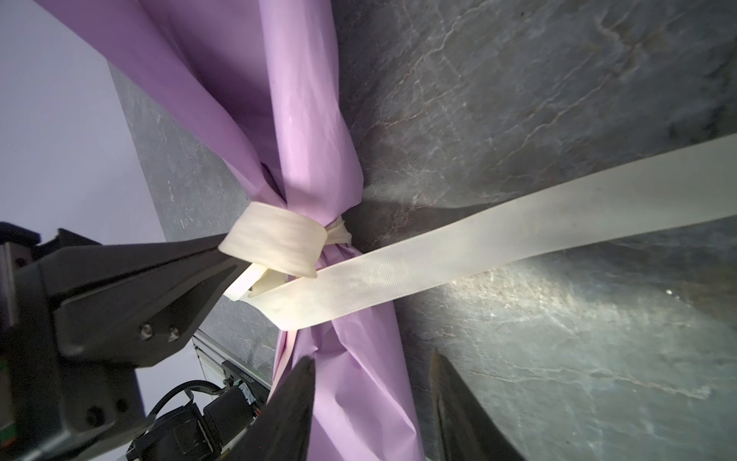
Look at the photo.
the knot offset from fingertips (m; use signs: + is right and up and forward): (-0.04, 0.03, 0.04)
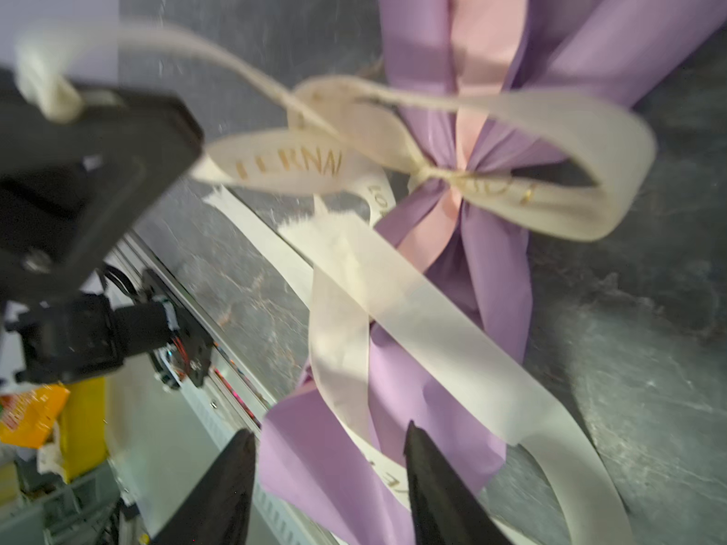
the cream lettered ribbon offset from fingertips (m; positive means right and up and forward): (0.00, 0.07, 0.07)
